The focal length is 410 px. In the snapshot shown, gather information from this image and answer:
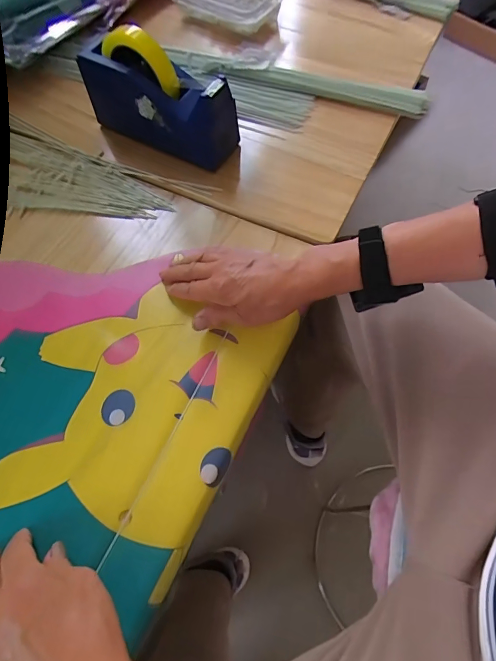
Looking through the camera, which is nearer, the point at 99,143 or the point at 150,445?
the point at 150,445

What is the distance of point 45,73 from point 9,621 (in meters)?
0.732

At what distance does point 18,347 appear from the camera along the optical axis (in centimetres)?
44.9

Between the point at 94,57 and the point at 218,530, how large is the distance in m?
0.797

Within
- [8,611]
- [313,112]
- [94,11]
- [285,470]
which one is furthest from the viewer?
[285,470]

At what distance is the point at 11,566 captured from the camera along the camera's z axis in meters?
0.303

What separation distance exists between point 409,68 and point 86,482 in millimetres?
705

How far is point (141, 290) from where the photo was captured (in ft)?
1.565

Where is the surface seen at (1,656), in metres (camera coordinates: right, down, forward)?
(-0.163, 0.215, 0.268)

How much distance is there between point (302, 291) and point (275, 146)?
0.937 ft

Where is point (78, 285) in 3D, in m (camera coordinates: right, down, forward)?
(-0.199, -0.053, 0.476)

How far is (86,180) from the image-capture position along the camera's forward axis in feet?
1.791

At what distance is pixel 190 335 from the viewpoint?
1.474 feet

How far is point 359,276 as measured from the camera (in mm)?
361

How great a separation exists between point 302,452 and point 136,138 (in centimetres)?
64.0

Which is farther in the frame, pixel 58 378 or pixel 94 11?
pixel 94 11

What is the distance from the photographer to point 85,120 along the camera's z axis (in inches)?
23.45

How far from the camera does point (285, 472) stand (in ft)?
2.786

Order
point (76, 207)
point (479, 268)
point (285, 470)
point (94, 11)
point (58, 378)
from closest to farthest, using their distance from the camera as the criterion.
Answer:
1. point (479, 268)
2. point (58, 378)
3. point (76, 207)
4. point (94, 11)
5. point (285, 470)

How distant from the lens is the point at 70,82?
0.637 meters

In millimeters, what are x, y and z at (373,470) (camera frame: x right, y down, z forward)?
(265, 296, 856)

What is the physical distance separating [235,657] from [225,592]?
130 mm
